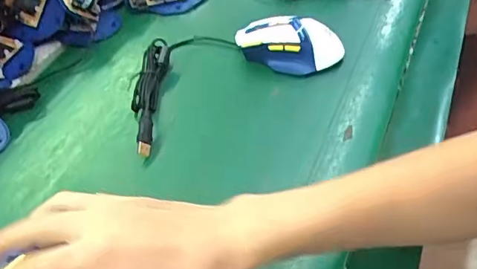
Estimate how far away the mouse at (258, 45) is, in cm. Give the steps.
Edges: (136, 140), (340, 38)
Physical size ≈ 25.5 cm
Apparent size = √((340 − 136)² + (140 − 38)²) = 228 px
Focal length ≈ 500 px
Depth = focal length × physical size / apparent size = 500 × 25.5 / 228 = 55.9 cm
